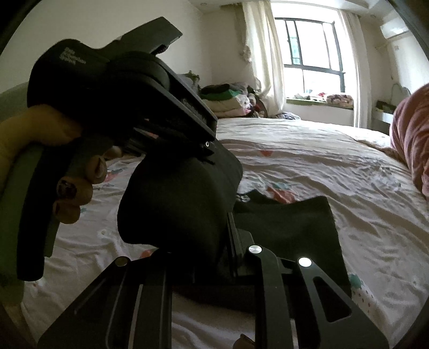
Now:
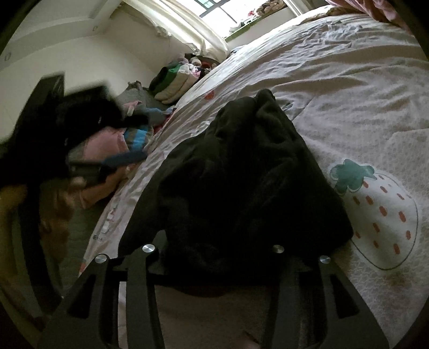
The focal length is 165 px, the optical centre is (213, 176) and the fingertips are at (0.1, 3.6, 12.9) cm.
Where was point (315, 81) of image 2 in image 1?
[354, 215]
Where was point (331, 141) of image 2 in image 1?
[350, 260]
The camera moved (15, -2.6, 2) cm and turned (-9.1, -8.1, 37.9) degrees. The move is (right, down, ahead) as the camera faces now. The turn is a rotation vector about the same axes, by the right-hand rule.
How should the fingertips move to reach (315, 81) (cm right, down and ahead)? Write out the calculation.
Same point in image 1: (354, 215)
Lens distortion: too large to triangulate
Estimated depth ≈ 16.2 cm
Right of the camera ≈ 13.7 cm
Down from the camera ≈ -12.7 cm
Offset = (right, down, depth) − fingertips = (13.7, -12.7, 16.2) − (0.1, 3.6, 12.9) = (13.6, -16.3, 3.3) cm
Is that point where the fingertips would close? no
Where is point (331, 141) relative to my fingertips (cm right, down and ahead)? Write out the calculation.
Same point in image 1: (350, 260)
Lens distortion: too large to triangulate
Estimated depth ≈ 11.1 cm
Right of the camera ≈ 10.1 cm
Down from the camera ≈ -3.0 cm
Offset = (right, down, depth) − fingertips = (10.1, -3.0, 11.1) − (0.1, 3.6, 12.9) = (10.0, -6.6, -1.8) cm
Is that point where the fingertips would close? no
